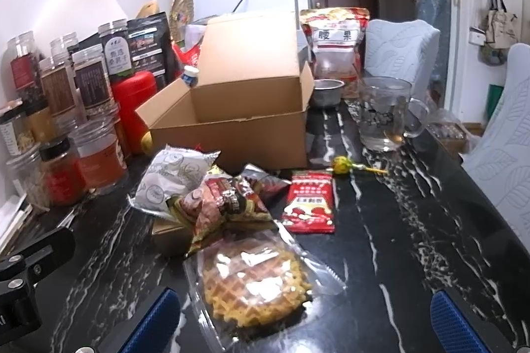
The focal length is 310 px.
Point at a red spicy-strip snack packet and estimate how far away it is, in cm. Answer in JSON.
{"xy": [310, 196], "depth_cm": 37.3}
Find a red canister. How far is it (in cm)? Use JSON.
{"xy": [137, 88], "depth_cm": 47.5}
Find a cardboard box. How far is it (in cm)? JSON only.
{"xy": [247, 104], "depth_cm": 62.5}
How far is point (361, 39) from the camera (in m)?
0.671
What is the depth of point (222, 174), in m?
0.395
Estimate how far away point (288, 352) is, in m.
0.217
